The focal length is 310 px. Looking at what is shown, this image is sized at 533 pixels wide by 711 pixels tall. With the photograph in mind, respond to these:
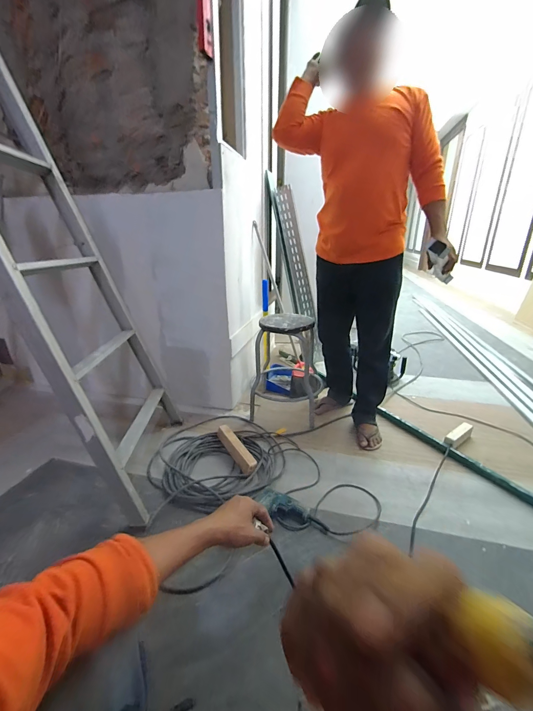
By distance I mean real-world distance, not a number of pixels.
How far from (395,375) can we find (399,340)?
84.7cm

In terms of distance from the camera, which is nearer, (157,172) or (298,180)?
(157,172)

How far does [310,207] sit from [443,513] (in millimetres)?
2408

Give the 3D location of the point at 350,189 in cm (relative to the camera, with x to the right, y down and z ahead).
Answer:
(30.1, -60.0, 110.4)

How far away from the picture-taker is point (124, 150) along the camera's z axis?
149.1cm

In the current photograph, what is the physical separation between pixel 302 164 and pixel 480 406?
2.162 metres

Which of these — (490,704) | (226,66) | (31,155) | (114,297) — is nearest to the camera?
(490,704)

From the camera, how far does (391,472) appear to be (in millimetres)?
1176

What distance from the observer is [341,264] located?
1.253 meters

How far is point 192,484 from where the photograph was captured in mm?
1048

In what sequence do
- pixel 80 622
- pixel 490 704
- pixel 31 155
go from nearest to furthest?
pixel 80 622, pixel 490 704, pixel 31 155

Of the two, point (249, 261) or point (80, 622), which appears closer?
point (80, 622)

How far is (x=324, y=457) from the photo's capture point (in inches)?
48.46

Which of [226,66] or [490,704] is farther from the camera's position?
[226,66]

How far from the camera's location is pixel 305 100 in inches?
42.82

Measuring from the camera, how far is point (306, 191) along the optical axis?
2556 millimetres

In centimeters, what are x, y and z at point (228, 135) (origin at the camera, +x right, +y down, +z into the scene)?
(-17.7, -103.4, 144.3)

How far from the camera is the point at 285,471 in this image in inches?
45.76

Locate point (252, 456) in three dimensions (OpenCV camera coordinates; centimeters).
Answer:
(-5.1, 38.0, 115.7)

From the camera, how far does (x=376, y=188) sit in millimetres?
1087

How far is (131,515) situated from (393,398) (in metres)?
1.360

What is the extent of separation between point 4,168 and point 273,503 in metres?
1.897

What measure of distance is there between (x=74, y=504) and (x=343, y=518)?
89.7 cm
